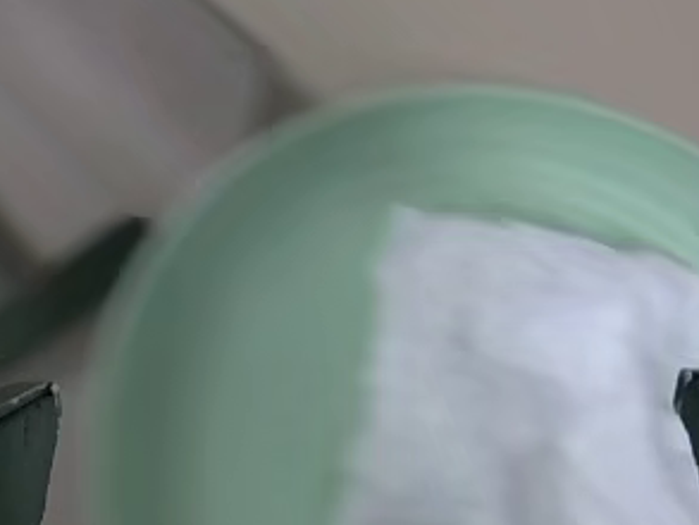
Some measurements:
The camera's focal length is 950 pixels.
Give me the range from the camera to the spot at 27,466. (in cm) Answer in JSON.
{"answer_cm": 9.2}
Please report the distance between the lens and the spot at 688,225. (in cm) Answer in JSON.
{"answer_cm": 24.1}
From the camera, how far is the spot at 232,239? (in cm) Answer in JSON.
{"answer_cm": 22.8}
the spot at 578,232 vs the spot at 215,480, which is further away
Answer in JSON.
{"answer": "spot at 578,232"}
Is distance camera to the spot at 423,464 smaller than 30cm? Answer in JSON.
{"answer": true}
